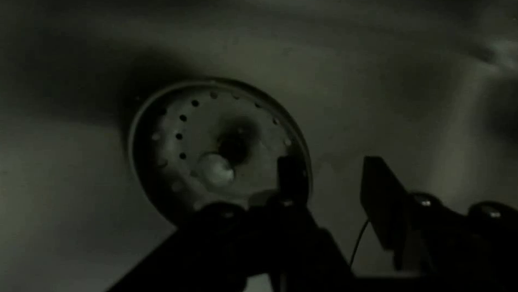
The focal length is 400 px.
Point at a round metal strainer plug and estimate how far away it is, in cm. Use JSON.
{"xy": [213, 132], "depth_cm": 17.6}
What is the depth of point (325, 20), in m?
0.207
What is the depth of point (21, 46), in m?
0.150
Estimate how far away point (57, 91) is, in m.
0.162
